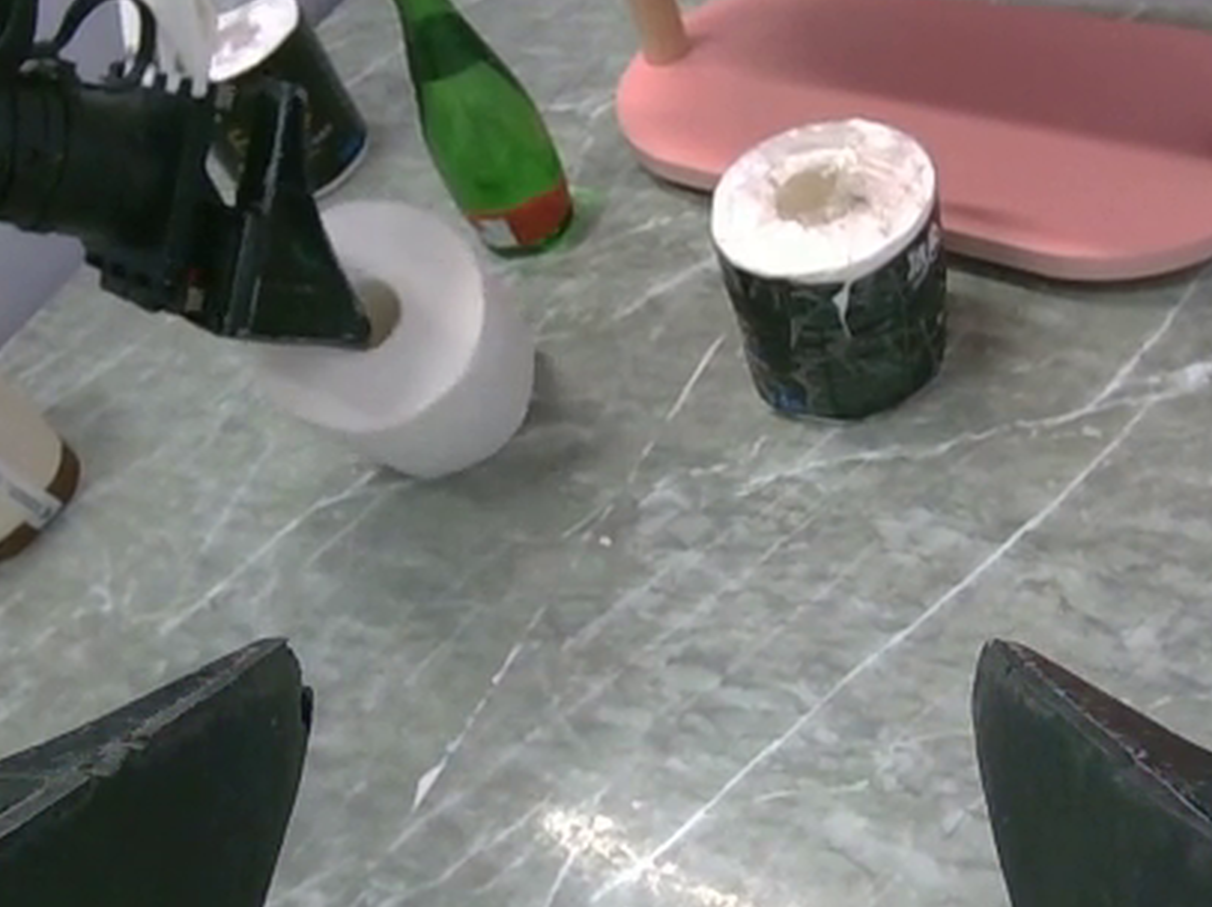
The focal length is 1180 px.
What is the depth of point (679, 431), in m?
0.60
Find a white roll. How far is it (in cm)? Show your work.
Position in the image: (437, 395)
Endpoints: (358, 450), (460, 237)
Apparent span = √((460 − 358)² + (450 − 237)²) = 236 px
Real span ≈ 11.3 cm
Distance = focal length × real span ÷ apparent span = 1180 × 11.3 ÷ 236 = 56.5 cm
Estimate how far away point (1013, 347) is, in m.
0.57
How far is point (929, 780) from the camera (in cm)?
46.0
